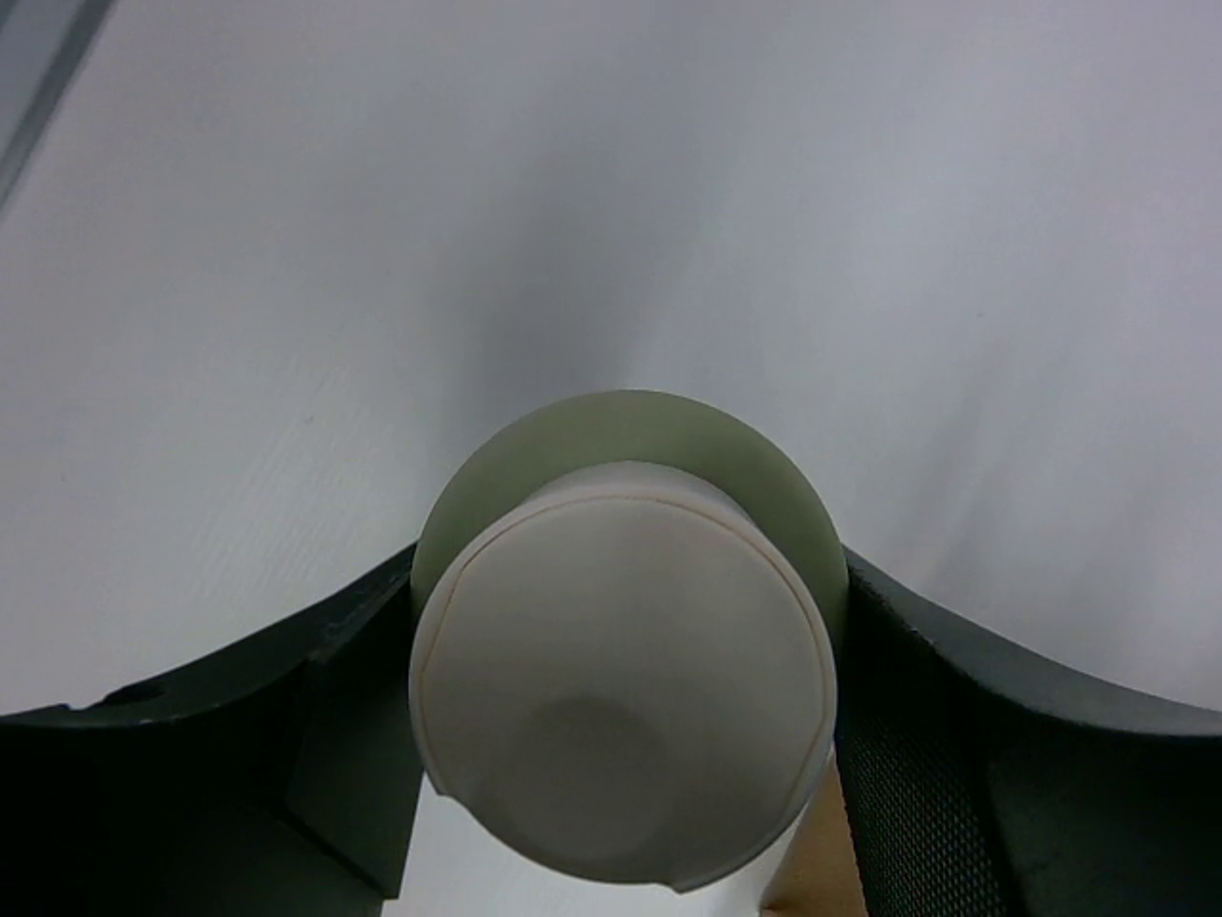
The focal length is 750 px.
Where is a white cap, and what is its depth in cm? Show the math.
Location: (621, 692)
Opposite edges: (464, 550), (797, 812)
Span in pixels = sqrt((797 - 464)^2 + (812 - 550)^2) = 424 px
Physical span ≈ 4.9 cm
Depth = focal length * physical span / span in pixels = 750 * 4.9 / 424 = 8.7 cm
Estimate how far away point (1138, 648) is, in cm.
35.8
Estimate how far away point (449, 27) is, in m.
0.304
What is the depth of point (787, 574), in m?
0.082
